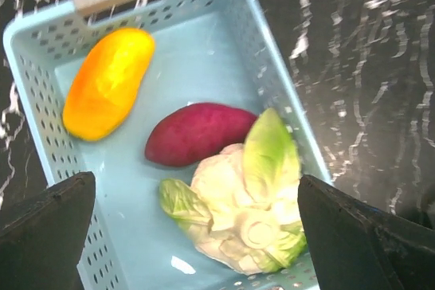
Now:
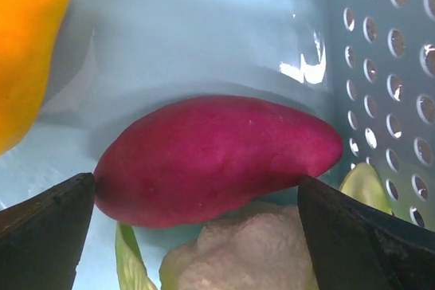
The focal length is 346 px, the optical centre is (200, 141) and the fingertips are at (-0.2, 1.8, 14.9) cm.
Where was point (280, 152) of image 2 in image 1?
[232, 123]
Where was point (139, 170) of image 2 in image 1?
[169, 136]
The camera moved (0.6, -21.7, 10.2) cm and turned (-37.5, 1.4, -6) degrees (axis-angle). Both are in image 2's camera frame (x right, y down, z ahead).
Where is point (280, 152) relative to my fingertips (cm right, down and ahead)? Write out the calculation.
In image 1: (232, 123)
Lens distortion: small
Without the rotation = (232, 123) rotated by (37.5, -1.4, 6) degrees = (249, -148)
Disparity in y = -148 − 152 = -300 px
Pixels from centre = -148 − 141 = -289 px
Depth = (focal length × move down − pixels from centre × move ahead) ÷ disparity = (346 × (-21.7) − (-289) × 10.2) ÷ (-300) = (-7508.2 − (-2947.8)) ÷ (-300) = -4560.4 ÷ (-300) = 15.2 cm
Right of the camera = (x − centre x) × depth ÷ focal length = (280 − 200) × 15.2 ÷ 346 = 3.5 cm
Down from the camera = (y − centre y) × depth ÷ focal length = (152 − 141) × 15.2 ÷ 346 = 0.5 cm
From the fingertips = (right, down, depth) − fingertips = (3.5, 0.5, 15.2) − (-0.2, 1.8, 14.9) = (3.7, -1.3, 0.3) cm
Between the fingers? maybe
